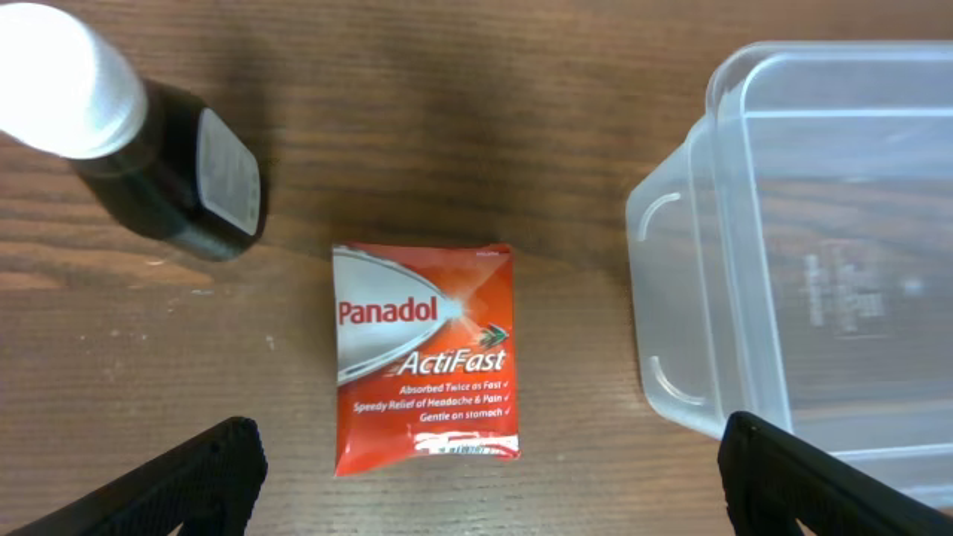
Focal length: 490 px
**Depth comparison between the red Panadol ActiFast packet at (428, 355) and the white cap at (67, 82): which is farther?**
the red Panadol ActiFast packet

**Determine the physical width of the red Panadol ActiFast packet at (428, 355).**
0.065 meters

